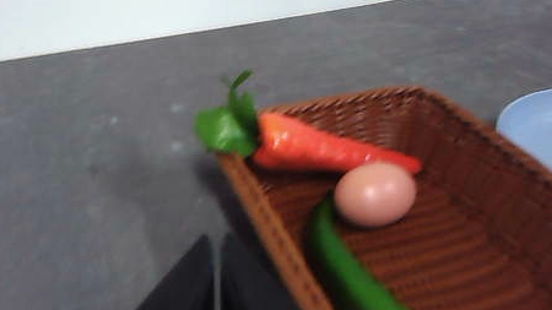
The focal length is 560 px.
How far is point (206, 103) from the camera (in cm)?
59.7
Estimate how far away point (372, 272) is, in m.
0.360
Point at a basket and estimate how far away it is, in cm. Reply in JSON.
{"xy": [493, 259], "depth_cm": 36.8}
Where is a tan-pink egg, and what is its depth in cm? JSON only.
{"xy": [375, 194], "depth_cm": 37.6}
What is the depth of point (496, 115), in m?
0.552
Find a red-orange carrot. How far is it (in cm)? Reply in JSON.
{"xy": [295, 145], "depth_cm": 40.0}
